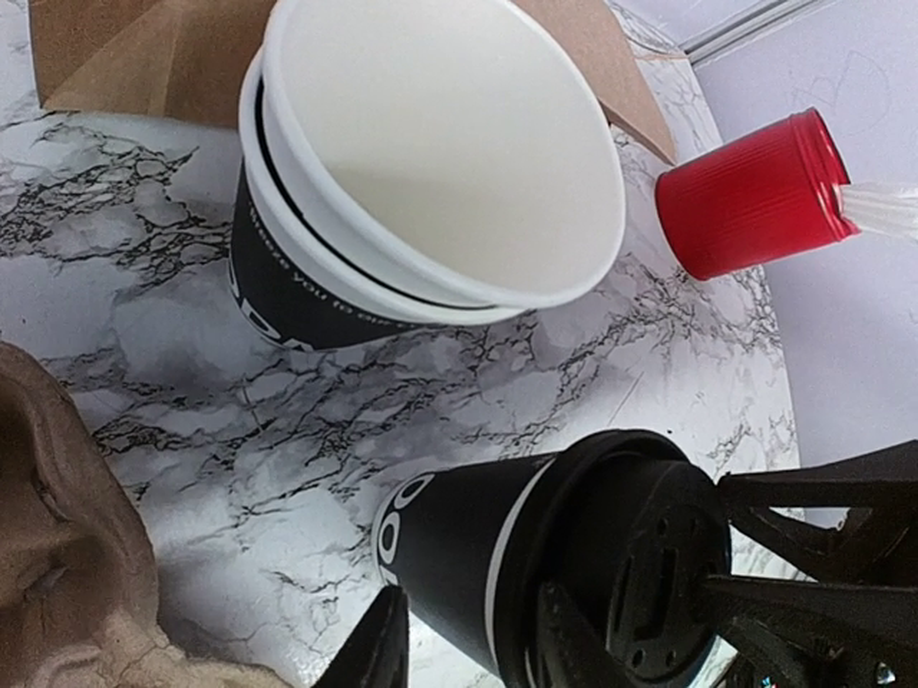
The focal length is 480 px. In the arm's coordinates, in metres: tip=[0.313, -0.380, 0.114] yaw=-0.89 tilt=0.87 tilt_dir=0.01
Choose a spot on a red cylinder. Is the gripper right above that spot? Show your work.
Red cylinder: pixel (746, 194)
Where the gripper would land: (316, 535)
Gap right in the picture ≈ 0.278 m
Gap up in the picture ≈ 0.213 m
Picture right, in the arm's axes = (cos(yaw), sin(yaw)) = (cos(-0.89), sin(-0.89)) = (0.629, -0.777)
Picture up, in the arm's axes = (-sin(yaw), cos(yaw)) = (0.777, 0.629)
Move = gap right × picture right + gap up × picture up = 0.278 × (0.629, -0.777) + 0.213 × (0.777, 0.629) = (0.340, -0.082) m
New position = tip + move = (0.313, -0.380) + (0.340, -0.082) = (0.653, -0.462) m
Distance to move = √(0.340² + (-0.082)²) = 0.350 m
Lined up (within 0.02 m)? 0.350 ≥ 0.02, so no
